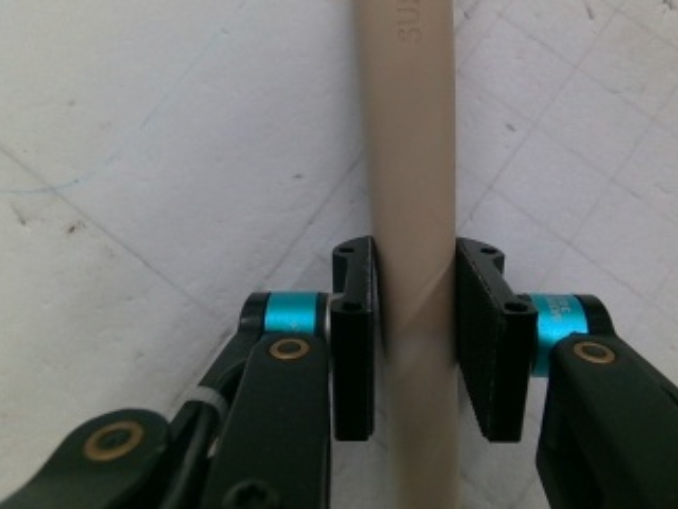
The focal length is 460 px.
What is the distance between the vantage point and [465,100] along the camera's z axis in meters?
0.114

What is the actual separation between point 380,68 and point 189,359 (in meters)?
0.079

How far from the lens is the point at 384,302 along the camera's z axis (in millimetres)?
90

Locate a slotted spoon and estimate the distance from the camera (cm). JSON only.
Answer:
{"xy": [412, 160], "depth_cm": 8.2}

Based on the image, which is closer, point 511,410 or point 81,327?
point 511,410

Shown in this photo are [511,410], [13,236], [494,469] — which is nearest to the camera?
[511,410]

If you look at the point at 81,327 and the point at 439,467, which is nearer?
the point at 439,467

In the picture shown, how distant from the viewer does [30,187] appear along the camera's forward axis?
12.1 centimetres

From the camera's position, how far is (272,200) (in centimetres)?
11.5

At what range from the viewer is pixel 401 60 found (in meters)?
0.082

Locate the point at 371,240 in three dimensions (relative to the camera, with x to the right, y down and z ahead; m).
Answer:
(0.007, -0.003, 0.091)

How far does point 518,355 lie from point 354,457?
46 mm

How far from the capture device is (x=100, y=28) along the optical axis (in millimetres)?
124

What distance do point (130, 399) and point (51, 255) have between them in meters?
0.041

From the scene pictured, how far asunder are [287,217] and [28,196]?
0.066 meters

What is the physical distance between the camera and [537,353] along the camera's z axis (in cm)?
7.1

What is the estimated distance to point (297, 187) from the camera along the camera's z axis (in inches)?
4.54

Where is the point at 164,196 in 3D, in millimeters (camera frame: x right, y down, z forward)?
(-43, -15, 118)
